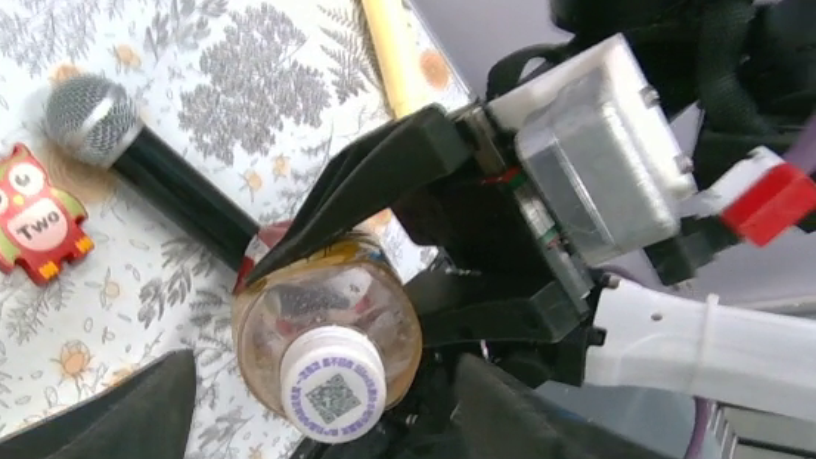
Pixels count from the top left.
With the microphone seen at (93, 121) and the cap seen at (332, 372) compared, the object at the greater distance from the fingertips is the microphone.
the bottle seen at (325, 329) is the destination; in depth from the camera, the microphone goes closer
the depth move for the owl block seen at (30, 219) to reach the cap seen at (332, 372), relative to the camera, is closer
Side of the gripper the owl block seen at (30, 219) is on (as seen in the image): left
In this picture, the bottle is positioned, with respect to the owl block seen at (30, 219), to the right.
